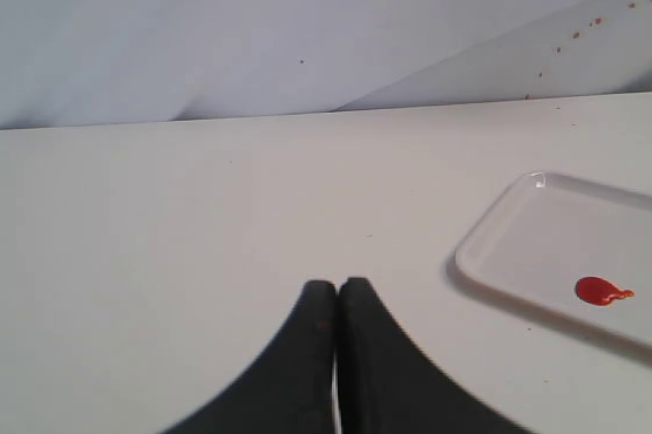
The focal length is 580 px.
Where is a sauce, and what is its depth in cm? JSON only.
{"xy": [600, 290], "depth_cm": 40.6}
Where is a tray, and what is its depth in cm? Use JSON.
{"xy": [522, 243], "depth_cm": 45.9}
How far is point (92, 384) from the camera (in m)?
0.354
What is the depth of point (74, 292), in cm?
43.0
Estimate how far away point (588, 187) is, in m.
0.523
